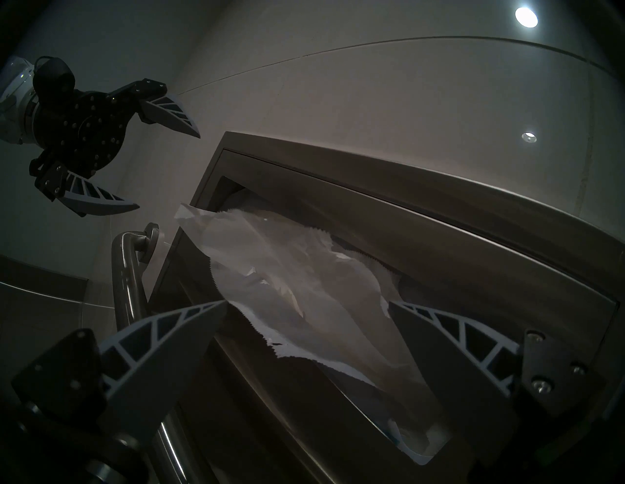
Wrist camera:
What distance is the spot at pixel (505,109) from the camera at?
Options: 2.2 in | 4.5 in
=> 4.5 in
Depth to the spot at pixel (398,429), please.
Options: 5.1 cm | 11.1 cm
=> 11.1 cm
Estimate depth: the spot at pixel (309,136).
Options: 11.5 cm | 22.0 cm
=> 22.0 cm
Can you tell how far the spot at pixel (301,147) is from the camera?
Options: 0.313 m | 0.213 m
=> 0.213 m
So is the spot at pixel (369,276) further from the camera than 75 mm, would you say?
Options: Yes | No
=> Yes
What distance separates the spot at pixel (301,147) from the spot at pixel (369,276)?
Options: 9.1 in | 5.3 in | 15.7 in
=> 5.3 in
